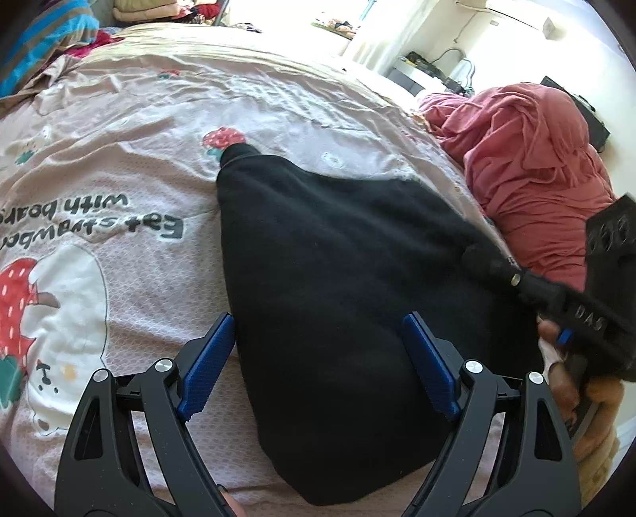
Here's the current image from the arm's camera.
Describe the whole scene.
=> A folded black garment lies on a bed covered with a pale pink sheet printed with strawberries and a cartoon character. Black grippers with blue pads reach in from the bottom, and a hand holds another black device at the right. Crumpled pink fabric, a stack of folded cloth and a bright, white-walled room are visible behind.
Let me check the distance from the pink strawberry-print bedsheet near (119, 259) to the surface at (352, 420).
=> About 0.177 m
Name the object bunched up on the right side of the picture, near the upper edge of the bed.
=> It is a crumpled, coral-pink piece of fabric.
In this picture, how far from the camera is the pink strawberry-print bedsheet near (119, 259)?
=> About 0.133 m
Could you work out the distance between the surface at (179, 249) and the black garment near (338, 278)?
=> About 0.119 m
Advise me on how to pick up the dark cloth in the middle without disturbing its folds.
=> Support it from underneath on both sides and lift it slowly and level so the layers stay together.
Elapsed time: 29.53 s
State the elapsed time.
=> 29.53 s
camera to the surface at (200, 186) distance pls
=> About 0.203 m
